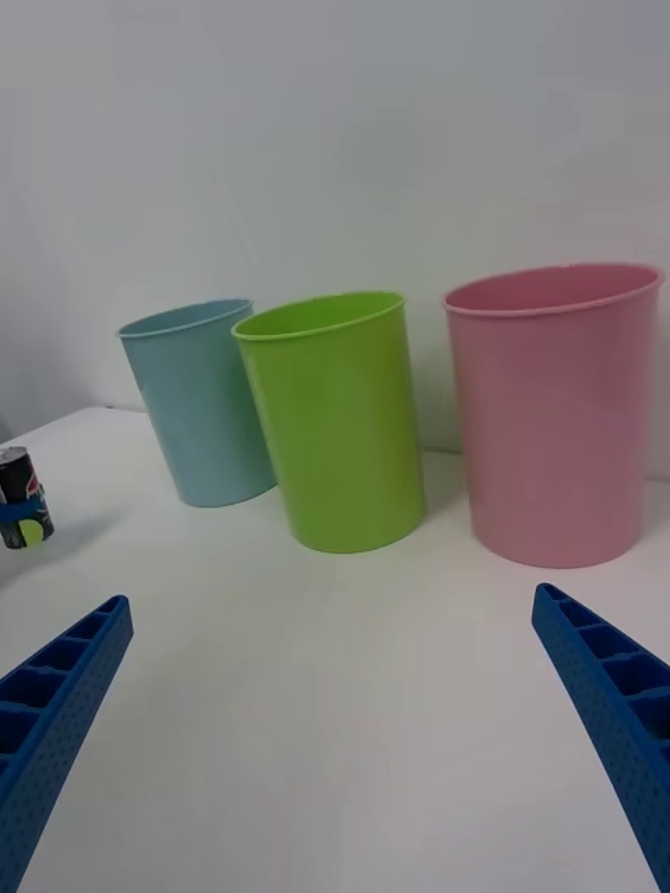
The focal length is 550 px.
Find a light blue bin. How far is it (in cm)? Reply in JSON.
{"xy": [203, 405], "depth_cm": 60.1}
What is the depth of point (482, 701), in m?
0.359
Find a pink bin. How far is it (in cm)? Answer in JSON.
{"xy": [559, 419], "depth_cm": 37.9}
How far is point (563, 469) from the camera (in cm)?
40.2
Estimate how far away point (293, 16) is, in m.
0.500
